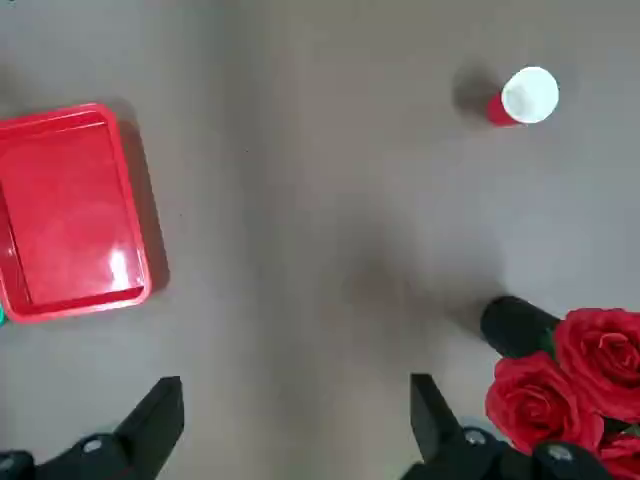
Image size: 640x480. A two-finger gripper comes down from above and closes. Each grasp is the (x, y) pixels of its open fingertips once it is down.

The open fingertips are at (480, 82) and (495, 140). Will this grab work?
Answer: No

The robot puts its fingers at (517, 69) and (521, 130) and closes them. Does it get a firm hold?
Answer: Yes

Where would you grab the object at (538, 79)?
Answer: [[507, 72], [534, 128]]

